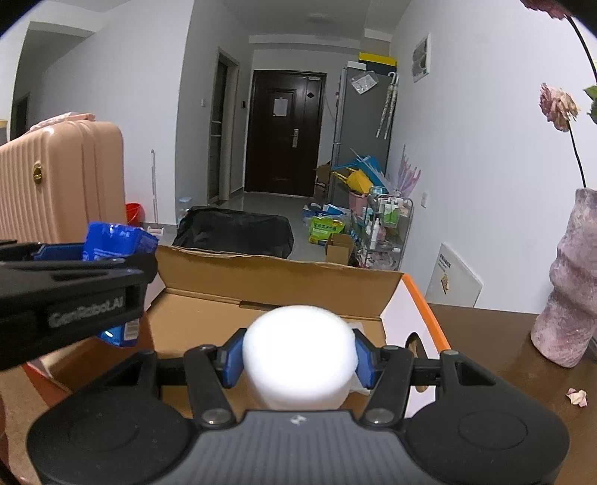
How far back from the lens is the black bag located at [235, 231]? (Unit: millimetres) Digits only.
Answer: 1063
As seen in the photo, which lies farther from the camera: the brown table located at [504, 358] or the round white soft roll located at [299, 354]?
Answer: brown table
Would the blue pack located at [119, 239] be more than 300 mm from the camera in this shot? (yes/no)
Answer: no
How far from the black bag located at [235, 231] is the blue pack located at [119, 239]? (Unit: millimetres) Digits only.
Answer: 945
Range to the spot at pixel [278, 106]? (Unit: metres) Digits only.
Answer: 3.860
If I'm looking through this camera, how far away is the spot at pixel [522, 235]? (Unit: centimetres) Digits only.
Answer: 62.1
